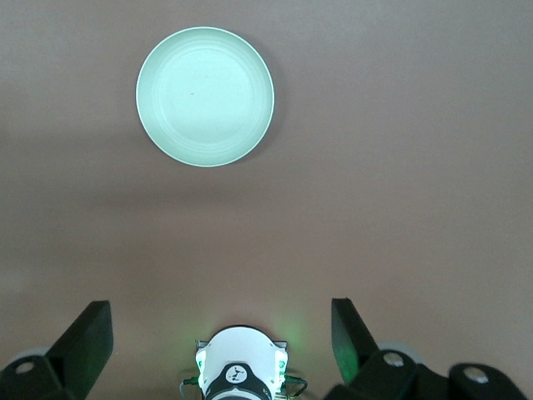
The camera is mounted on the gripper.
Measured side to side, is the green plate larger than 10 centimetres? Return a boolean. True
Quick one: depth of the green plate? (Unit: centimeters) 61.7 centimetres
